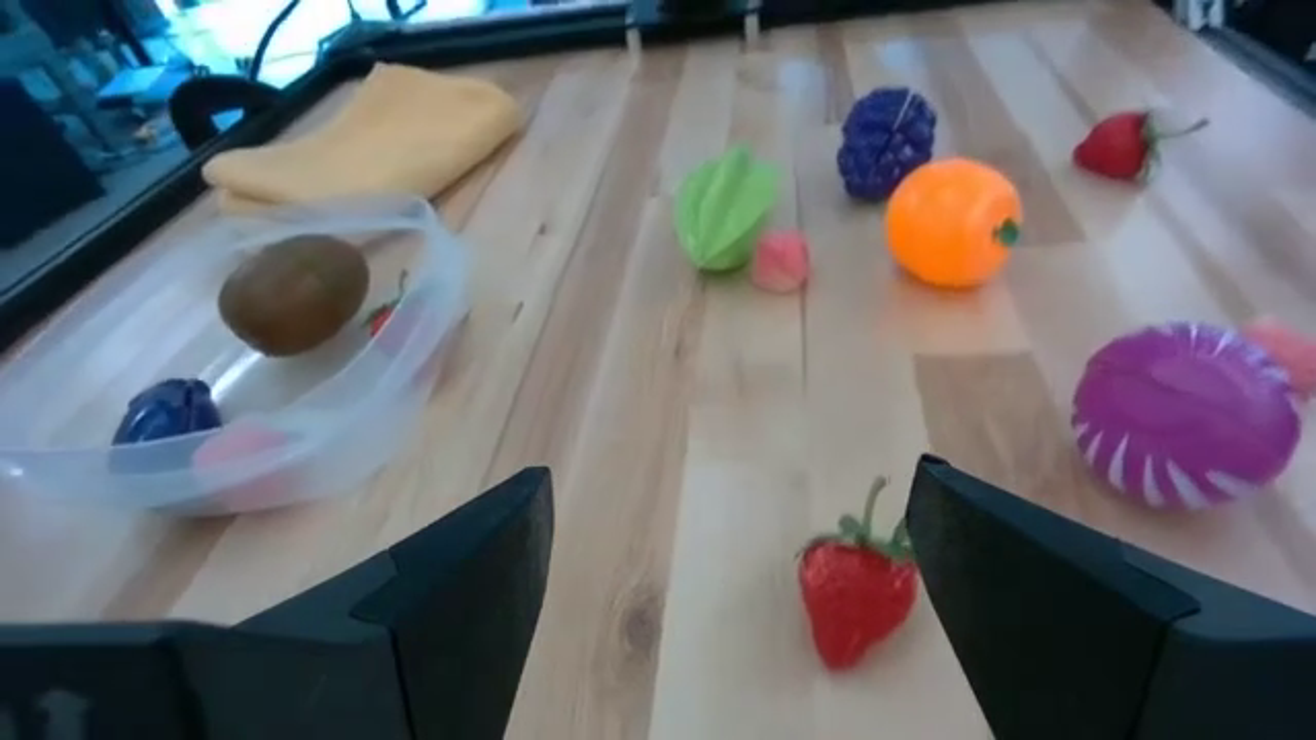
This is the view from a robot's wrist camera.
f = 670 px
Input: Planning a pinch grasp on the brown toy: how wide is it?
Output: Approximately 6.5cm.
Input: Could you work out the distance between the brown toy @ (295, 290) and the tupperware @ (321, 408)?
Output: Approximately 9.7cm.
Input: depth check: the tupperware vs the red toy strawberry @ (856, 566), which is farther
Output: The tupperware.
